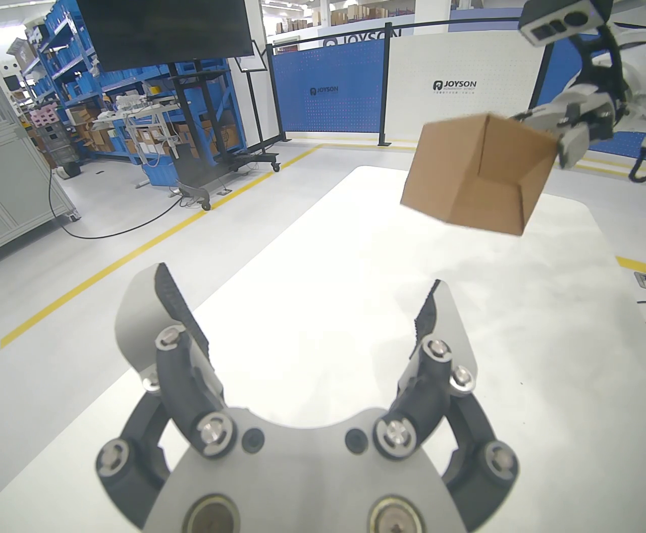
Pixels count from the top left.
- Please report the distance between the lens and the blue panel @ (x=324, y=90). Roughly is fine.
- 3.0 m
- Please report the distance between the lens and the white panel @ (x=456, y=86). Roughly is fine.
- 2.3 m
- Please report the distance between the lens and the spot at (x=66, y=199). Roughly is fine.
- 2.1 m
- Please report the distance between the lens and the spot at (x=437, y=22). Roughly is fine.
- 2.1 m
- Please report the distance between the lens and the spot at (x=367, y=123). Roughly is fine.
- 3.0 m
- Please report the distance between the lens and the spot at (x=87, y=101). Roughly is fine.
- 3.5 m
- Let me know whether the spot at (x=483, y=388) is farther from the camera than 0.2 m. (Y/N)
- Y
